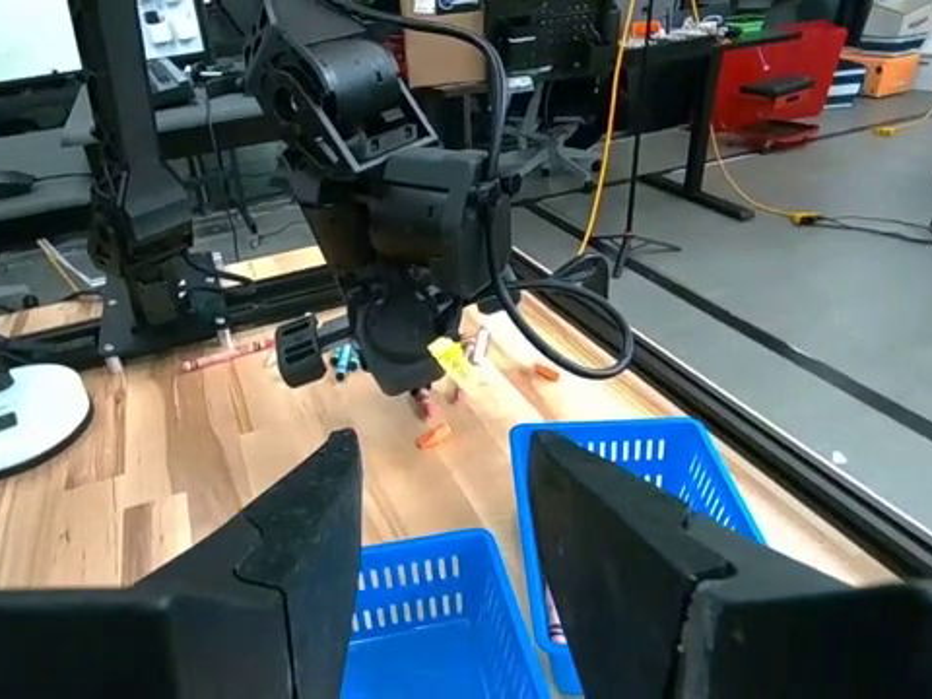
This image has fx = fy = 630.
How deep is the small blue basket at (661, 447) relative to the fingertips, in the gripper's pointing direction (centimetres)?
roughly 24.1 cm
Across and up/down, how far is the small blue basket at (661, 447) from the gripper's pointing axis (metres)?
right by 0.151 m / down by 0.135 m
